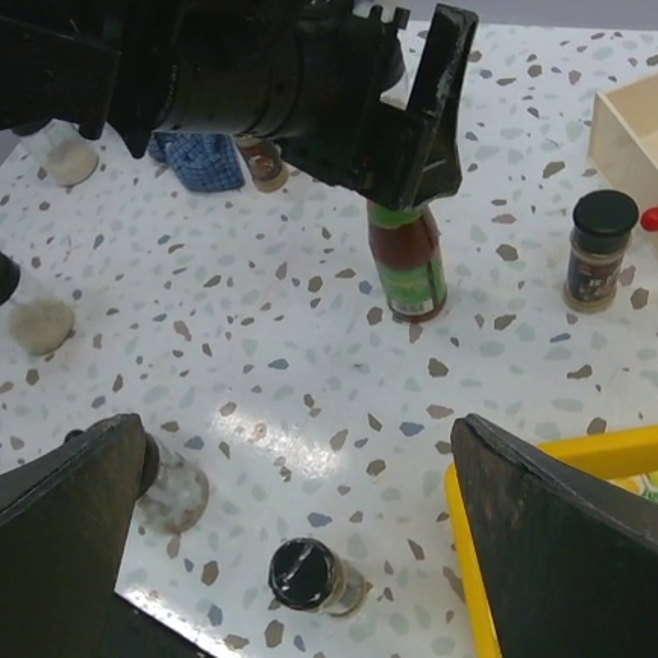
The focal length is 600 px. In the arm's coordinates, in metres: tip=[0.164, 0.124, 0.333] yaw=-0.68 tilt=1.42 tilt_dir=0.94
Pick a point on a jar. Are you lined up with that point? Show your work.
Jar: at (310, 579)
Going straight down, the gripper lands at: (436, 605)
Offset right in the picture ≈ -0.060 m
Offset up in the picture ≈ 0.002 m
Picture right, in the arm's axes = (cos(yaw), sin(yaw)) = (cos(-0.68), sin(-0.68)) = (0.778, -0.629)
Picture up, in the arm's axes = (-sin(yaw), cos(yaw)) = (0.629, 0.778)
Move = offset right × picture right + offset up × picture up = -0.060 × (0.778, -0.629) + 0.002 × (0.629, 0.778) = (-0.045, 0.039) m
Target = tip + move = (0.164, 0.124) + (-0.045, 0.039) = (0.119, 0.163) m
Distance to move = √((-0.045)² + 0.039²) = 0.060 m
Lined up (within 0.02 m)? 0.060 ≥ 0.02, so no
